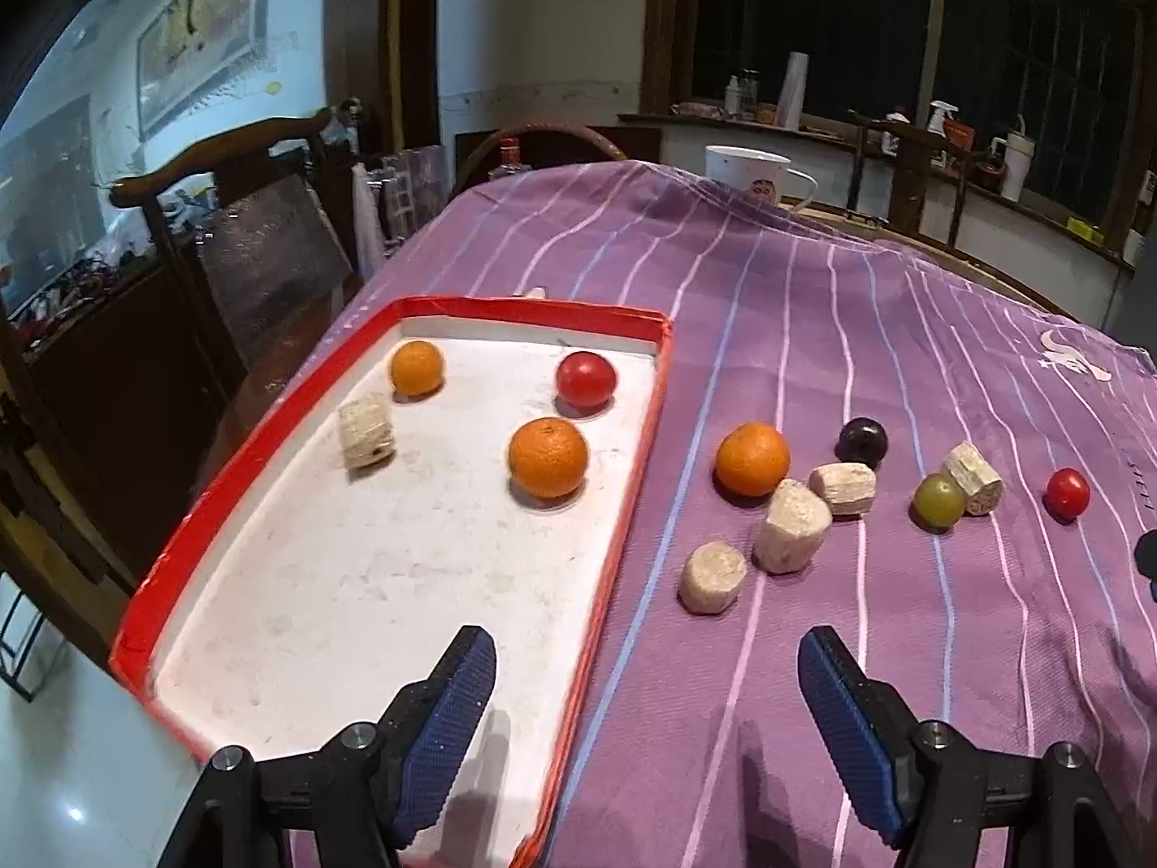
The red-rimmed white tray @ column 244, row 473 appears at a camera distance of 7.9in.
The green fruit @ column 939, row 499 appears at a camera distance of 8.5in.
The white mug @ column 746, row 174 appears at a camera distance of 18.6in.
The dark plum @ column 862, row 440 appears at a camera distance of 9.6in.
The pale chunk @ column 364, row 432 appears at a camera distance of 8.5in.
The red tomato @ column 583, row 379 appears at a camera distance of 9.9in.
